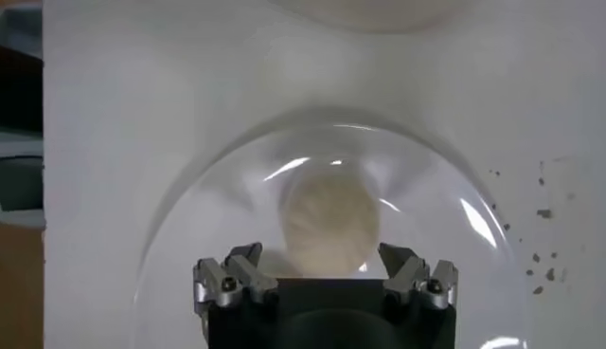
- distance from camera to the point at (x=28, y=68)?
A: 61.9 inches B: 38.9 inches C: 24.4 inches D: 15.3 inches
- C
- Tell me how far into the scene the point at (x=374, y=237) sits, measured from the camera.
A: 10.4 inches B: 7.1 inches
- A
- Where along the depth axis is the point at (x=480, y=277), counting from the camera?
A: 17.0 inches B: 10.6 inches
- B
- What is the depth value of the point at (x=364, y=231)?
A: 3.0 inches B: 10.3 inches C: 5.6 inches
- B
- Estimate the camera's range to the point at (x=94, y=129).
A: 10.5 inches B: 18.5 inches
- A
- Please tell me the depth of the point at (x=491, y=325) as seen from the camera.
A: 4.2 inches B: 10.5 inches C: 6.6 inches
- B
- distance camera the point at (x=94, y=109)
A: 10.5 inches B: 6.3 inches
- A
